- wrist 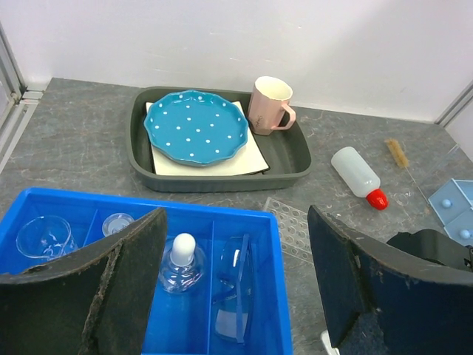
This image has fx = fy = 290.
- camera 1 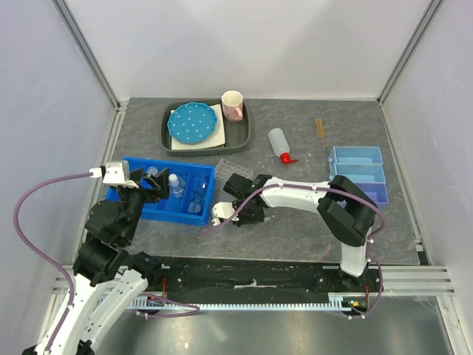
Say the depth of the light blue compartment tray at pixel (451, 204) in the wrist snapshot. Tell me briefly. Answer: Looks like 23.9 inches.
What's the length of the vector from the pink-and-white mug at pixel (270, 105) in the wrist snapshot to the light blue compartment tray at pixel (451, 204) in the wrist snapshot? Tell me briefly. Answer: Approximately 17.1 inches.
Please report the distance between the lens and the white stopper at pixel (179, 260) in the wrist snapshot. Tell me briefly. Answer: About 14.1 inches from the camera.
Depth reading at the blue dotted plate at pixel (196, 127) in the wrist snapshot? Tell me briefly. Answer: Roughly 22.4 inches from the viewpoint.
